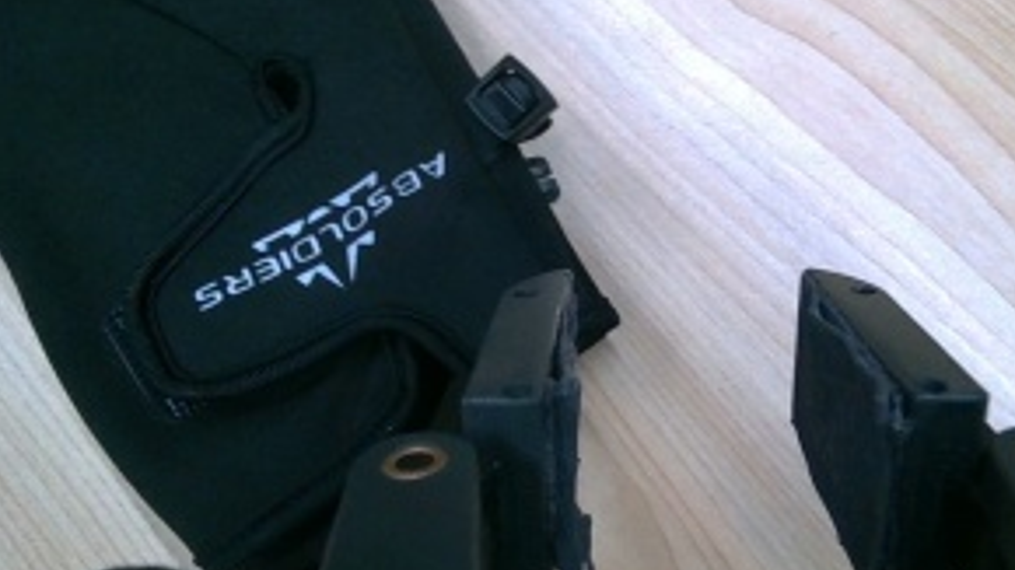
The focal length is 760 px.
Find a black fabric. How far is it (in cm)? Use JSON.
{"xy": [271, 222], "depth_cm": 13.7}
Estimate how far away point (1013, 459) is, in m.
0.069
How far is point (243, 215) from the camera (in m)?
0.138
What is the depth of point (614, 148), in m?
0.179
